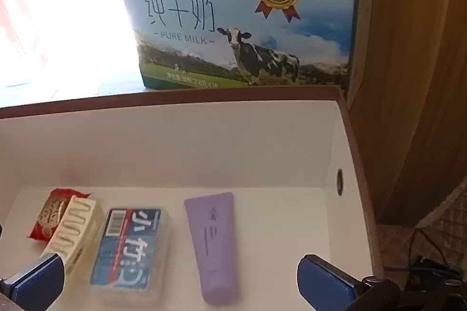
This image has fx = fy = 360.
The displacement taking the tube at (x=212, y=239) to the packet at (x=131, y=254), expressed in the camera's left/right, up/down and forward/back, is 7 centimetres left, 1 centimetre down and 1 centimetre back.
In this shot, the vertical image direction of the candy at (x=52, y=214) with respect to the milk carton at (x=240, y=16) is down.
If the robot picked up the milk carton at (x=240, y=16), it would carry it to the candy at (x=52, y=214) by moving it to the left in the frame.
